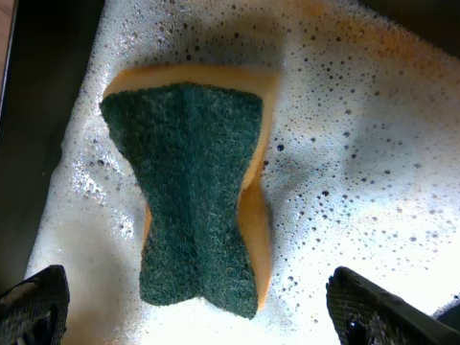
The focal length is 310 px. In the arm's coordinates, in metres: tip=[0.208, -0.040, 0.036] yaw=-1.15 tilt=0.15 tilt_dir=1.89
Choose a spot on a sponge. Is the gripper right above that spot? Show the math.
Sponge: at (195, 192)
Where the gripper would land: (201, 250)
Error right in the picture ~ -0.003 m
Error up in the picture ~ 0.023 m
Picture right, in the arm's axes = (cos(yaw), sin(yaw)) = (cos(-1.15), sin(-1.15)) = (0.408, -0.913)
Picture up, in the arm's axes = (-sin(yaw), cos(yaw)) = (0.913, 0.408)
Move = error right * picture right + error up * picture up = -0.003 * (0.408, -0.913) + 0.023 * (0.913, 0.408) = (0.020, 0.012) m
Target = tip + move = (0.208, -0.040) + (0.020, 0.012) = (0.228, -0.028) m
Distance to move = sqrt(0.020**2 + 0.012**2) = 0.023 m
Lined up (within 0.02 m)? 0.023 >= 0.02, so no
